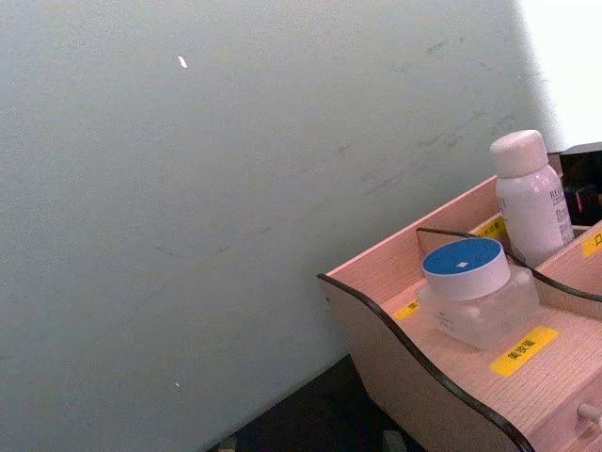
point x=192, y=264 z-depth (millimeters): 373
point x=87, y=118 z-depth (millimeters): 317
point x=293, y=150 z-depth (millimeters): 383
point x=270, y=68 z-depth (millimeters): 358
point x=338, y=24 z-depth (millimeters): 369
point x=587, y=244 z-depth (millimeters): 304
